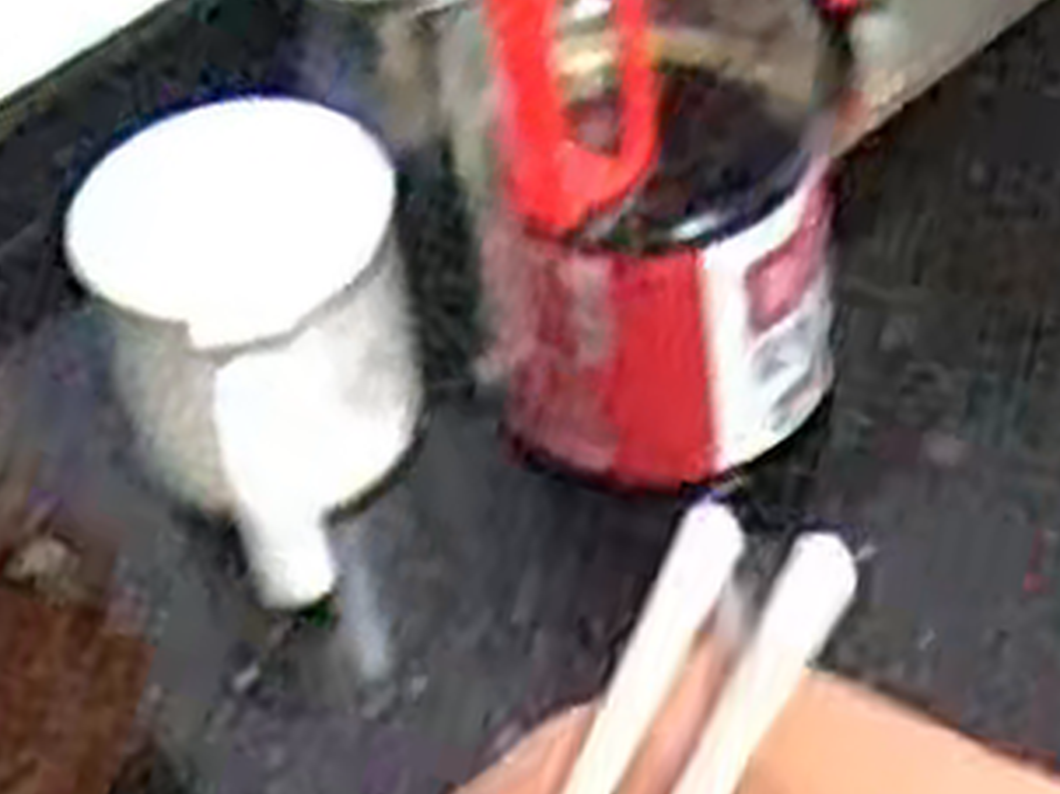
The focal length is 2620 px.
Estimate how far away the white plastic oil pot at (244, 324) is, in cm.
86.2
